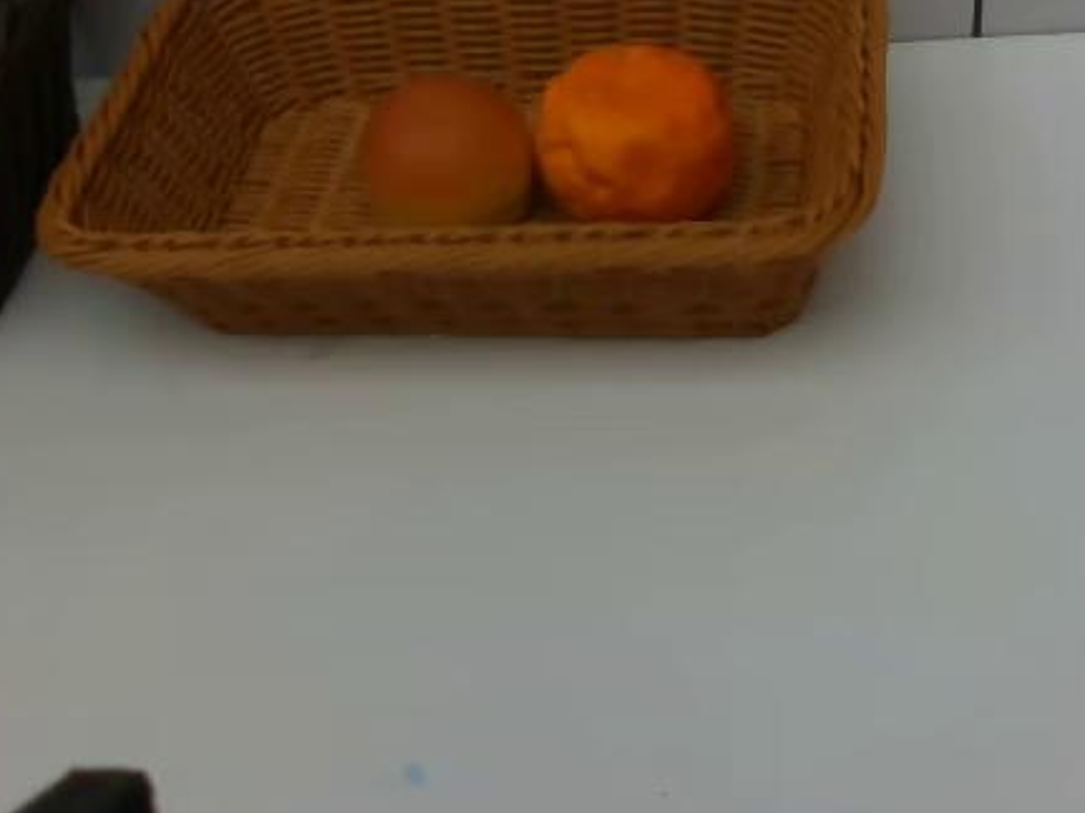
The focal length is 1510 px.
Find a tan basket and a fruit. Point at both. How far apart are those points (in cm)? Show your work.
Tan basket: pixel (207, 190), depth ≈ 62.1 cm
Fruit: pixel (638, 132), depth ≈ 53.7 cm
Difference across the image ≈ 17.6 cm
Depth difference = 62.1 − 53.7 = 8.4 cm
Total distance = √(difference across the image² + depth difference²) = √(17.6² + 8.4²) = 19.5 cm
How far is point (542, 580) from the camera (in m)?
0.48
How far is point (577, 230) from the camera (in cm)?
49.5
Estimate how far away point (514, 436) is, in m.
0.53
